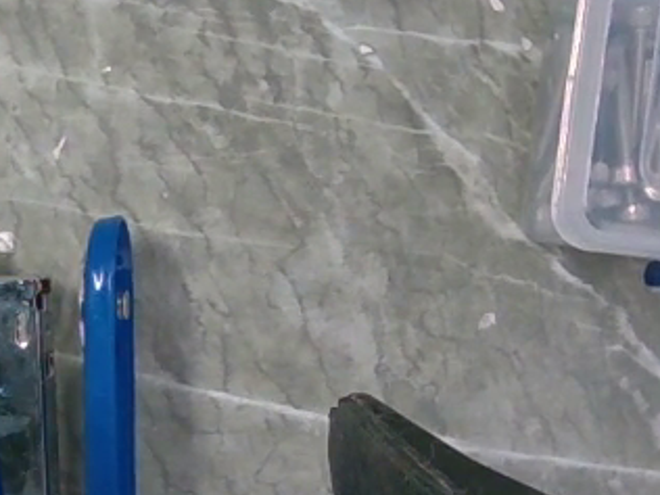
Query: Let me know the depth of the spot at [247, 197]. Reply in plain English.
Result: Its depth is about 24.5 centimeters.
Query: Need depth of the spot at [226, 295] from the camera. Reply in plain English.
Result: It's roughly 24.3 centimeters from the lens.
Query: I'd like the distance from the camera to the spot at [101, 268]. Reply in plain English.
Result: 20.5 centimeters from the camera.
Query: Could you estimate how far the spot at [448, 42] is from the camera? Reply in plain English.
Result: The depth is 25.8 centimeters.
Query: For this image, determine the depth of the spot at [510, 111]. Reply in plain English.
Result: 26.0 centimeters, roughly.
Query: How much distance separates the camera from the spot at [579, 475]? Reply in plain English.
Result: Approximately 25.7 centimeters.
